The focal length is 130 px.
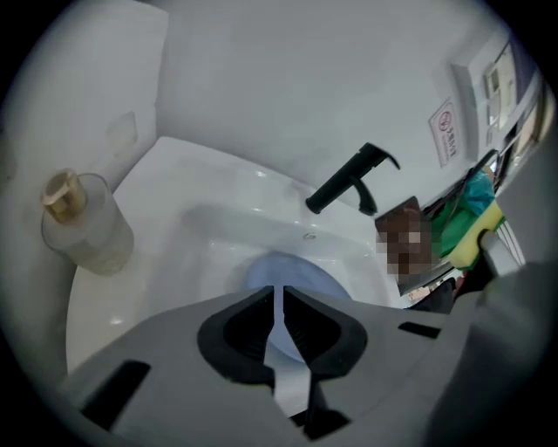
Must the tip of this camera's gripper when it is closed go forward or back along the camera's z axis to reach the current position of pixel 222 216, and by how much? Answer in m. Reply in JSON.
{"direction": "forward", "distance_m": 0.110}

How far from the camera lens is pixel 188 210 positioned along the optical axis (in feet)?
0.570

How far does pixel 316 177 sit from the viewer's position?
0.342 meters

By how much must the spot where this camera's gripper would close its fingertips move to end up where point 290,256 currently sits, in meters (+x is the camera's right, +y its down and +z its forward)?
(0.022, 0.036, 0.228)

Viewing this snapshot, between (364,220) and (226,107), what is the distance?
522mm

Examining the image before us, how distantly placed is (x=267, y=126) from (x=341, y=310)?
0.300 metres

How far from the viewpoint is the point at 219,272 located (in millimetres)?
237

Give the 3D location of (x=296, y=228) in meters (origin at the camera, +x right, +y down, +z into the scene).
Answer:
(0.035, 0.013, 0.275)

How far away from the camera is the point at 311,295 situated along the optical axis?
86 mm

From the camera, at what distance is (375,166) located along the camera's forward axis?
0.633ft

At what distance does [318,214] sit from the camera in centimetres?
31.1

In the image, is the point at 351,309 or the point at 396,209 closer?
the point at 351,309

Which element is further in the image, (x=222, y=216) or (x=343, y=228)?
(x=343, y=228)

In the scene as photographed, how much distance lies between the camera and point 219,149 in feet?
0.834

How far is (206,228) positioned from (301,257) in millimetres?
256

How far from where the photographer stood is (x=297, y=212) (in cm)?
27.8

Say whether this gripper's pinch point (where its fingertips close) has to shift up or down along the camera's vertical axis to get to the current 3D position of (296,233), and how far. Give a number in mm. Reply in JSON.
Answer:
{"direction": "up", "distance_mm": 28}

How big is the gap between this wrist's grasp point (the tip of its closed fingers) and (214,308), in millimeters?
65

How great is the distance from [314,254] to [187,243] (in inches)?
12.37

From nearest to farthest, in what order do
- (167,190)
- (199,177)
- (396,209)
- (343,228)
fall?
(167,190), (199,177), (343,228), (396,209)

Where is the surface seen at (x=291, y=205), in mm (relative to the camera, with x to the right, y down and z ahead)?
(27, -35, 277)

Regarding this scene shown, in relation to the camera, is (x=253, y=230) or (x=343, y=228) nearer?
(x=253, y=230)

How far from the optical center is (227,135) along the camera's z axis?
0.233 metres

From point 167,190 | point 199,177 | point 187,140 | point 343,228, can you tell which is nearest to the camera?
point 167,190

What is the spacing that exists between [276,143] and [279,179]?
7.9cm

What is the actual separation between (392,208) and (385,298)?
36.9 centimetres

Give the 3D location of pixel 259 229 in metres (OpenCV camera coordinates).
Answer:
(-0.039, 0.014, 0.259)
